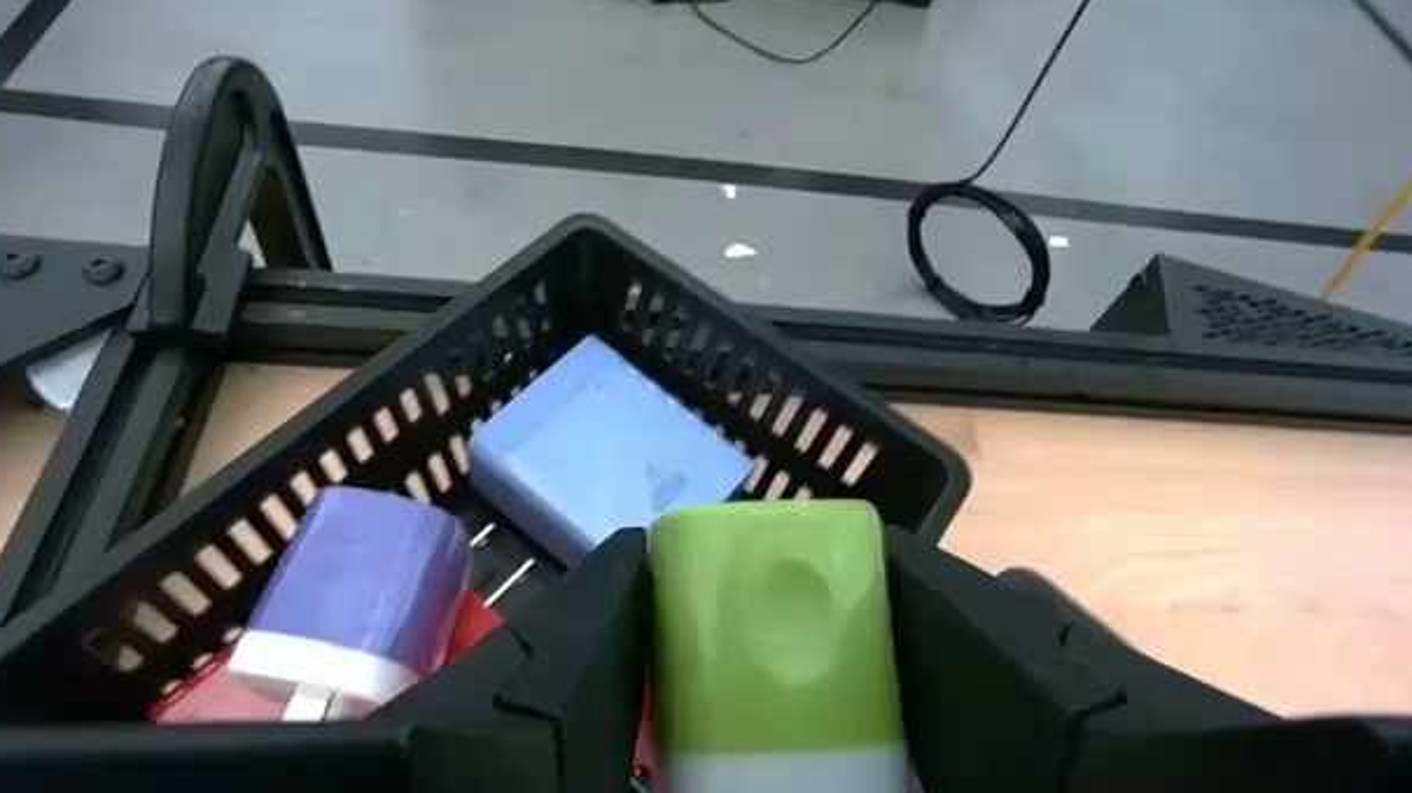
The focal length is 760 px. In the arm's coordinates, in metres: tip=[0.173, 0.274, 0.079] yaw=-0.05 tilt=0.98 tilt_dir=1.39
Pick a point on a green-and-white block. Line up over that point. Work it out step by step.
Green-and-white block: pixel (771, 651)
Going straight down, the gripper lands at: (755, 552)
Gap right in the image ≈ -0.004 m
Gap up in the image ≈ -0.021 m
Image right, in the arm's axes = (cos(yaw), sin(yaw)) = (cos(-0.05), sin(-0.05)) = (0.999, -0.050)
Image up, in the arm's axes = (-sin(yaw), cos(yaw)) = (0.050, 0.999)
Move = gap right × image right + gap up × image up = -0.004 × (0.999, -0.050) + (-0.021) × (0.050, 0.999) = (-0.005, -0.021) m
New position = tip + move = (0.173, 0.274) + (-0.005, -0.021) = (0.168, 0.253) m
Length of the move = √((-0.005)² + (-0.021)²) = 0.022 m
Lined up already (within 0.02 m)? 0.022 ≥ 0.02, so no
